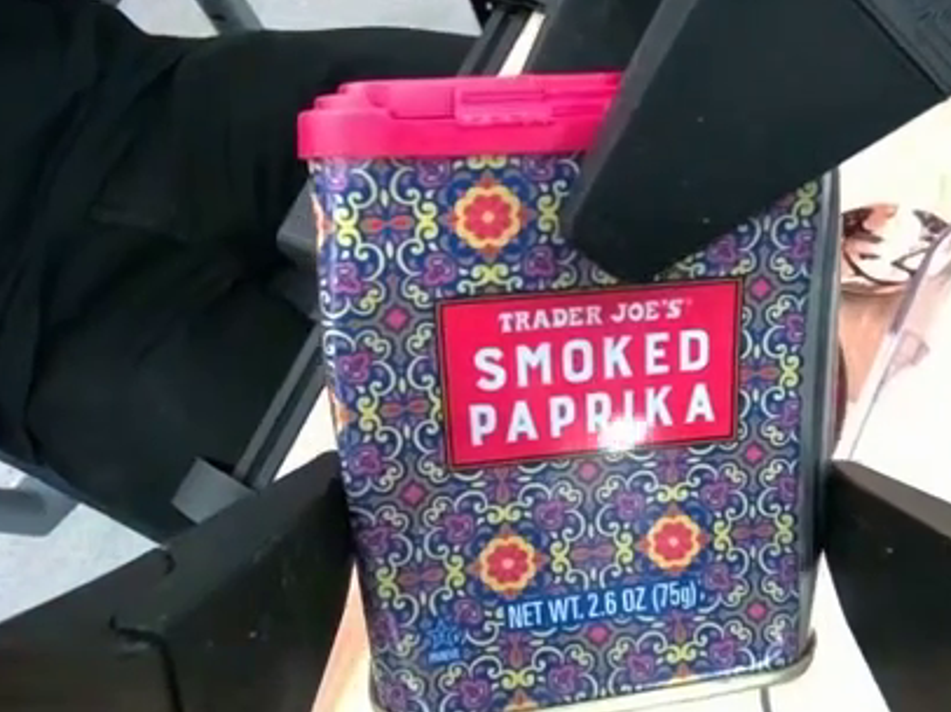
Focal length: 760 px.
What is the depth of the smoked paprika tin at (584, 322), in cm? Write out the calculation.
Physical size ~ 8.0 cm
Endpoints: (556, 75), (629, 706)
Size in the image = sqrt((629 - 556)**2 + (706 - 75)**2) = 635 px
Depth = focal length * physical size / size in the image = 760 * 8.0 / 635 = 9.6 cm
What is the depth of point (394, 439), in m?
0.088
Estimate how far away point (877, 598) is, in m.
0.091
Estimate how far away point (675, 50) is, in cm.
7.6
